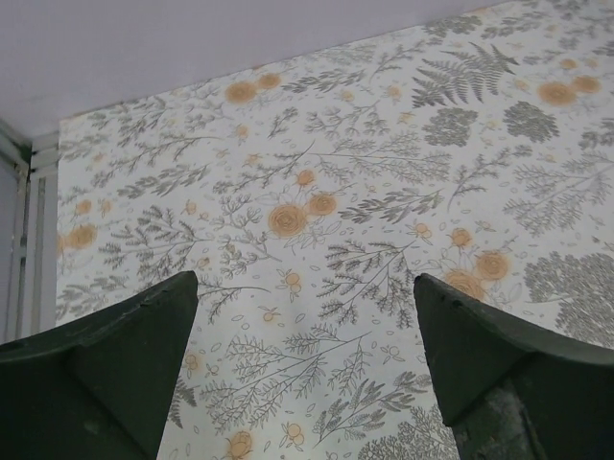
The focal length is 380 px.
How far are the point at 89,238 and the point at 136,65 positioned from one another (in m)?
0.220

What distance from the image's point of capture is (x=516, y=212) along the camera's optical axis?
37.8cm

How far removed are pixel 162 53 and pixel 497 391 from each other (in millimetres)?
501

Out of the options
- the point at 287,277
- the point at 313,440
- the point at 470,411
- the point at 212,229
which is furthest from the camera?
the point at 212,229

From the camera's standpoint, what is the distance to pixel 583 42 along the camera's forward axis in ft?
1.580

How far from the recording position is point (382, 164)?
1.366ft

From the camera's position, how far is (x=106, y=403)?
0.083 meters

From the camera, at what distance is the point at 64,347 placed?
7.4cm

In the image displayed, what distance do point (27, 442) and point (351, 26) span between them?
1.787ft

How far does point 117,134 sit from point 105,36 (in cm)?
11.0

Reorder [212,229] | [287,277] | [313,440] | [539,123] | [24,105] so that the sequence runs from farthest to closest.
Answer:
[24,105], [539,123], [212,229], [287,277], [313,440]

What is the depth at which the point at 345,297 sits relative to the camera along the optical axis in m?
0.350

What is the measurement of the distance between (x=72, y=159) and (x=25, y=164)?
0.085 metres

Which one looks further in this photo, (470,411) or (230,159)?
(230,159)

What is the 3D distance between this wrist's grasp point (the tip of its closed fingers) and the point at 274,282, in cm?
21.7

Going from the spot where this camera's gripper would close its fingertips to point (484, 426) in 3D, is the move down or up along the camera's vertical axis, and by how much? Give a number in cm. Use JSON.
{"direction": "down", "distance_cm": 2.8}

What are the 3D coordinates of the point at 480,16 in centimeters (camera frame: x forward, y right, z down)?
(52.0, 24.2, -30.5)

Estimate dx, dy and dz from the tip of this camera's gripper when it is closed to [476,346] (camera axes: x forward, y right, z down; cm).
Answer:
(-5.5, 4.5, 1.0)

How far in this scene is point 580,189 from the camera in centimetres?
38.5

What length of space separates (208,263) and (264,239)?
0.061 meters

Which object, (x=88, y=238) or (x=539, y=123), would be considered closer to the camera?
(x=88, y=238)

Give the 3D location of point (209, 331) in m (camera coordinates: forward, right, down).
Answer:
(0.345, -0.091, 0.090)

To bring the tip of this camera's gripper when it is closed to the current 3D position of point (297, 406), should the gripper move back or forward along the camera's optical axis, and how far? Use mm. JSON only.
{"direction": "forward", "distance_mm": 162}

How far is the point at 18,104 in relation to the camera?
1.489ft

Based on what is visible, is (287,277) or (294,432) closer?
(294,432)

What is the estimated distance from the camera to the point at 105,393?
0.083 metres

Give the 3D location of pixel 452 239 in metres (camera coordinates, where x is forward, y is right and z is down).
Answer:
(0.369, 0.142, 0.006)
